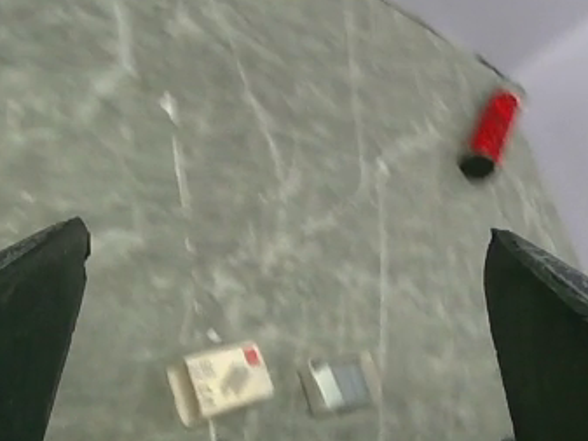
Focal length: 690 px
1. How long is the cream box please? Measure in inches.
2.1 in
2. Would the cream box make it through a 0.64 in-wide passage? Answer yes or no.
No
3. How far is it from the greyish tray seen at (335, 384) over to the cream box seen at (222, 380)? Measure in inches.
3.6 in
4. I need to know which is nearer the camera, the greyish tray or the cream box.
The cream box
